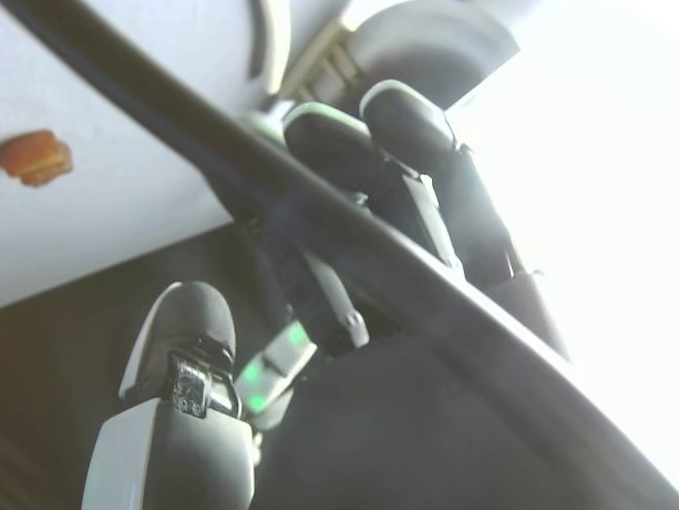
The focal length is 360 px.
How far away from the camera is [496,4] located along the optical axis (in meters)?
0.42

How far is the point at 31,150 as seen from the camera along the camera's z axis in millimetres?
281

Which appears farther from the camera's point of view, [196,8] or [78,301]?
[78,301]

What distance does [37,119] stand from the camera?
0.28 meters

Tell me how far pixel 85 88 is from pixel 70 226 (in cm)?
25.7

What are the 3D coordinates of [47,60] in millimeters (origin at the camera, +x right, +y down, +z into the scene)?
(-188, -125, 238)

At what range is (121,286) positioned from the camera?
2.289 feet

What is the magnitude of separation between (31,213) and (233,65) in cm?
26.4

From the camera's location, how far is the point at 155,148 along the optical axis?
406 millimetres

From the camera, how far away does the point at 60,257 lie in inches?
21.11

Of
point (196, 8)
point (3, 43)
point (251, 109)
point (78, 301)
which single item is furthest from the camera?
point (78, 301)

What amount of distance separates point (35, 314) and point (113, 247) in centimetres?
17.6

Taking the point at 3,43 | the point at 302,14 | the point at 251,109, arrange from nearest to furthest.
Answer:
the point at 3,43 < the point at 302,14 < the point at 251,109

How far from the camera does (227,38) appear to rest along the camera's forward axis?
0.31m

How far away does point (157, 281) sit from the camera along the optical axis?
731 millimetres

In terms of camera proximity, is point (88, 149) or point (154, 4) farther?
point (88, 149)

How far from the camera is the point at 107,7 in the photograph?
227 mm

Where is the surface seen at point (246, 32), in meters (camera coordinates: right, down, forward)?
(-0.079, -0.189, 0.314)

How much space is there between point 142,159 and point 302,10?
234 mm

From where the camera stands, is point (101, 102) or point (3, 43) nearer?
point (3, 43)

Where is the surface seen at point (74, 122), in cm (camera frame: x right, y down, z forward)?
(-21.6, -10.8, 30.3)

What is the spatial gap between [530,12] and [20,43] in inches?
19.35

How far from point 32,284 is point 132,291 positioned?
0.520 feet
